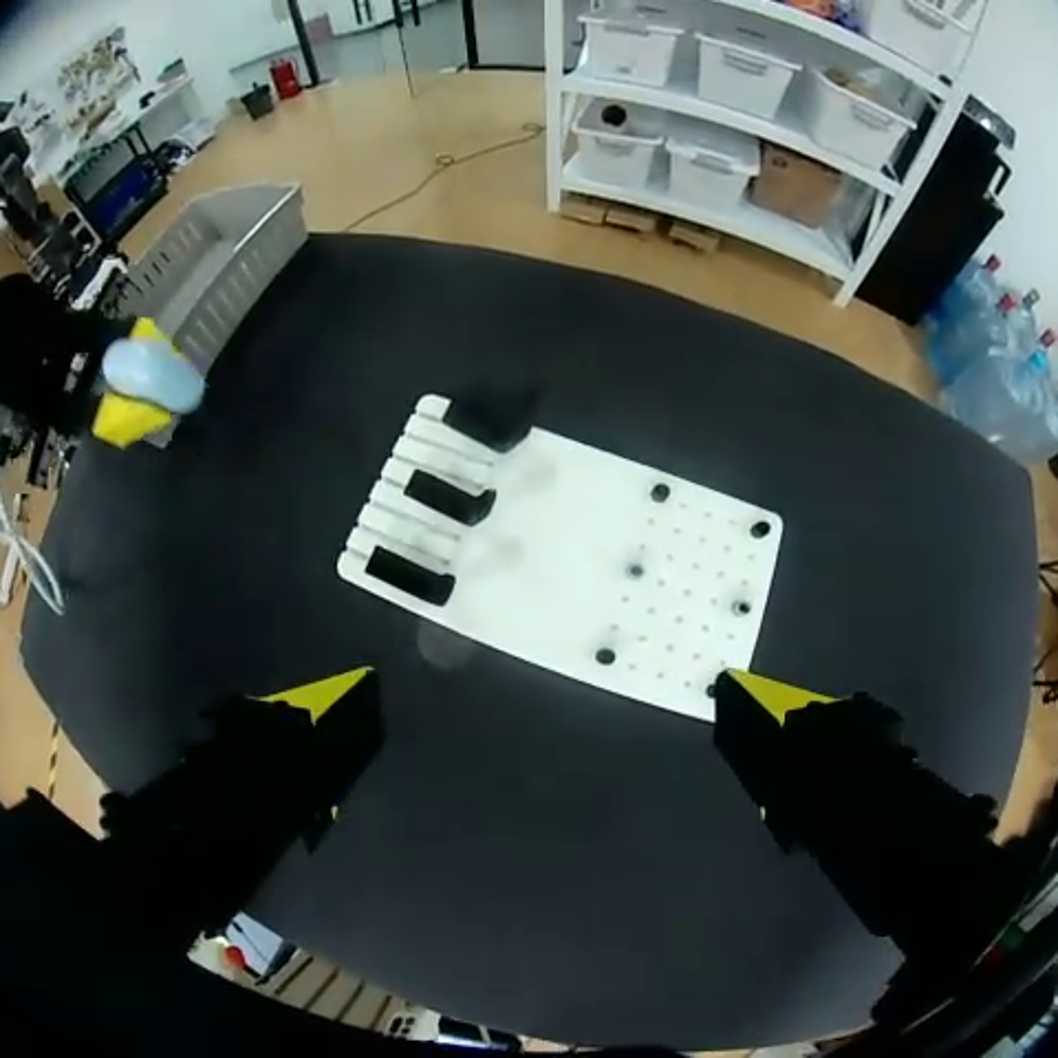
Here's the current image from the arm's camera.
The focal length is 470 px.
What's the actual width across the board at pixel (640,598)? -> 157 mm or so.
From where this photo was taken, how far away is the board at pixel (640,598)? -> About 307 mm from the camera.
